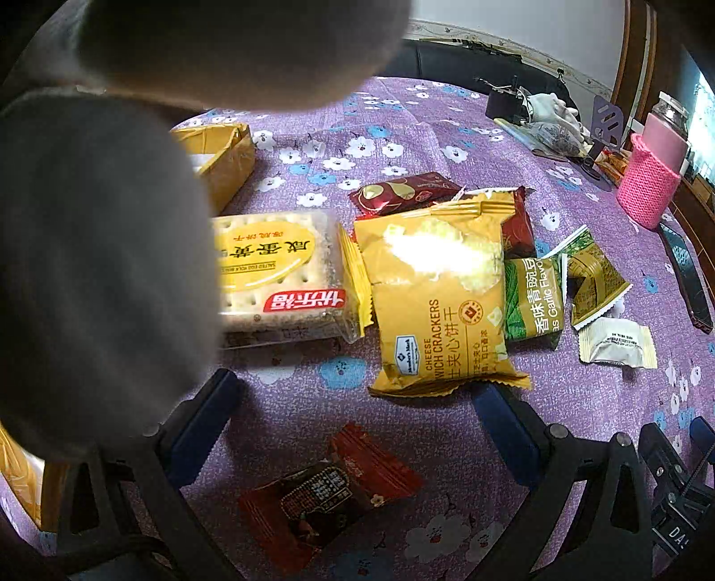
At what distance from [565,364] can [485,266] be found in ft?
0.28

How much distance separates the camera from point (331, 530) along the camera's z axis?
0.06 meters

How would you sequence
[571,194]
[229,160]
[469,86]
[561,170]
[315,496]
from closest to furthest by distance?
[315,496] < [229,160] < [571,194] < [561,170] < [469,86]

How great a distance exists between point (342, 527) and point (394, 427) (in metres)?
0.05

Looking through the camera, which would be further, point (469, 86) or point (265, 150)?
point (469, 86)

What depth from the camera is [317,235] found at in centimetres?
11.9

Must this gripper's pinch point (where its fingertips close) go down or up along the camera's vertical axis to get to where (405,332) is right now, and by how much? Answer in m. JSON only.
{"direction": "up", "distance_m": 0.022}

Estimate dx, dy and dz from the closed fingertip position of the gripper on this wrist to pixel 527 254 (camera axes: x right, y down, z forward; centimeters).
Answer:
(9.8, -5.7, 0.2)

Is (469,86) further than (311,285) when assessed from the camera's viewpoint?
Yes

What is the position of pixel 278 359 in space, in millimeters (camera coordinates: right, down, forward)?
(-33, 29, 116)

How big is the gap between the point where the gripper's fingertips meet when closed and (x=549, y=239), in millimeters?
165

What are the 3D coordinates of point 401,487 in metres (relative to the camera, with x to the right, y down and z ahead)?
(0.014, 0.059, 0.068)

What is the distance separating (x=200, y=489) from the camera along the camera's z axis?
3.09 inches

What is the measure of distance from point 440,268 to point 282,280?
0.06 m

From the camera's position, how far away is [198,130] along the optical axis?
192 mm

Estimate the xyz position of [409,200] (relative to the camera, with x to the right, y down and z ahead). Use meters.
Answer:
(0.035, -0.060, 0.166)

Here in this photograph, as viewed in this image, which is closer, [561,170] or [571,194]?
[571,194]

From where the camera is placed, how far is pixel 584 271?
0.372 ft

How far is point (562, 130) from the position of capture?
0.24 m

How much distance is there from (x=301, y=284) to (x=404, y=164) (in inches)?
6.30

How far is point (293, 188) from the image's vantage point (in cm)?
19.2

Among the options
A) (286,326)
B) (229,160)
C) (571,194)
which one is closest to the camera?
(286,326)

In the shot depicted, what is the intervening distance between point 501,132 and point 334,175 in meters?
0.24

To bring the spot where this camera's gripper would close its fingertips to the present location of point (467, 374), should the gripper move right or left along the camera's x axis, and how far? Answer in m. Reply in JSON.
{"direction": "right", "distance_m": 0.038}

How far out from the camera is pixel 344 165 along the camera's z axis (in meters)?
0.21

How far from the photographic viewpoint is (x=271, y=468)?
88 mm

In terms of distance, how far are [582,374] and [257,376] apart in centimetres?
16.5
